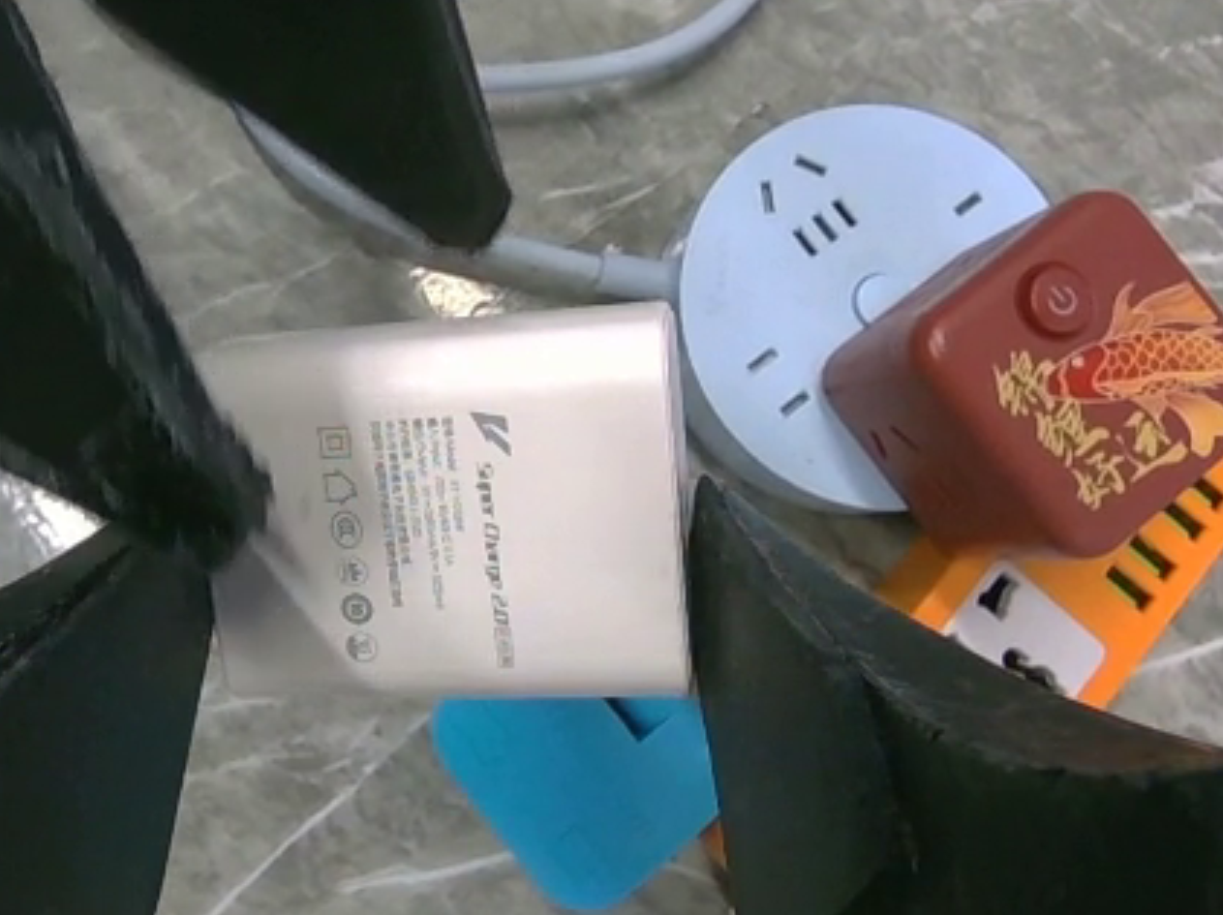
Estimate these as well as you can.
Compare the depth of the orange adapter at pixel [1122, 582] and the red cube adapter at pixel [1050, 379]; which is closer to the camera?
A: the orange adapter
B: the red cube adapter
B

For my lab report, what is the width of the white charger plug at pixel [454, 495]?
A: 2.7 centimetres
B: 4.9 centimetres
B

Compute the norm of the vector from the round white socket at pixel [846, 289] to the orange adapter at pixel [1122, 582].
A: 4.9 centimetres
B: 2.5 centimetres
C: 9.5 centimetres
C

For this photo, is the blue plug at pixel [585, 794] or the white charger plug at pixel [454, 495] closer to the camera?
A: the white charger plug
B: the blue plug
A

